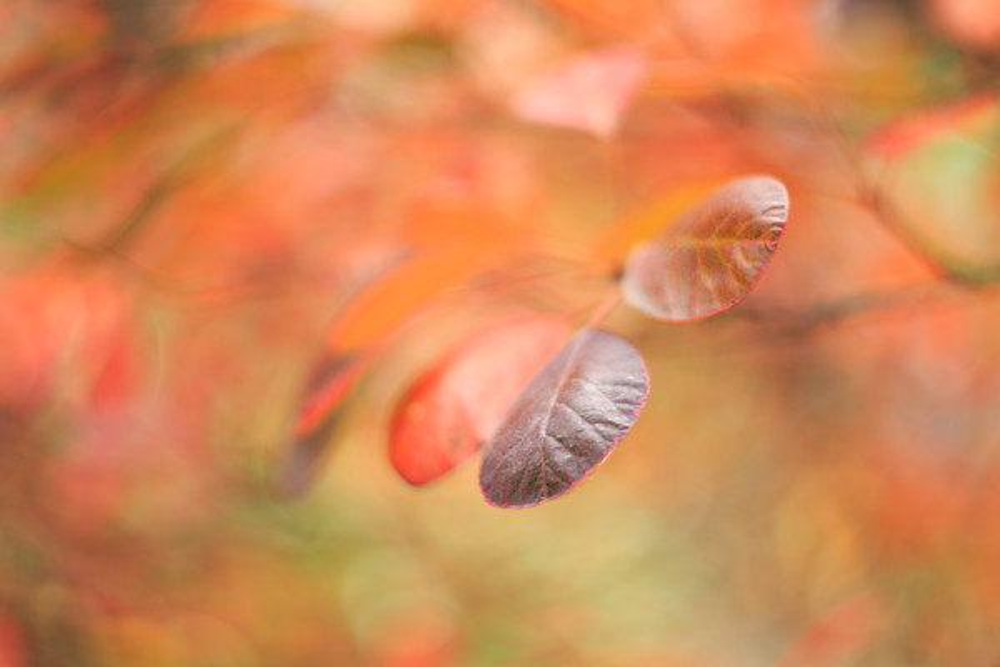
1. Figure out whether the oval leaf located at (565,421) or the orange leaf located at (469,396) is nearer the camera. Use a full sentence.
Comparing the orange leaf located at (469,396) with the oval leaf located at (565,421), the nearer to the camera is the oval leaf.
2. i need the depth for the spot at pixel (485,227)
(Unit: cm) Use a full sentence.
The spot at pixel (485,227) appears at a camera distance of 37.6 centimeters.
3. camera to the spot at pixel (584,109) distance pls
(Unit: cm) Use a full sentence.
From the viewpoint of this photo, the spot at pixel (584,109) is 36.0 centimeters away.
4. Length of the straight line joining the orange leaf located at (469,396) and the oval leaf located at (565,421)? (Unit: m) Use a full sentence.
Measured point to point, the orange leaf located at (469,396) and the oval leaf located at (565,421) are 0.047 meters apart.
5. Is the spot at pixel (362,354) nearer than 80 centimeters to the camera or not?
yes
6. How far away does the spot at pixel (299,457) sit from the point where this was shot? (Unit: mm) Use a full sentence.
In this image, the depth of the spot at pixel (299,457) is roughly 343 millimeters.
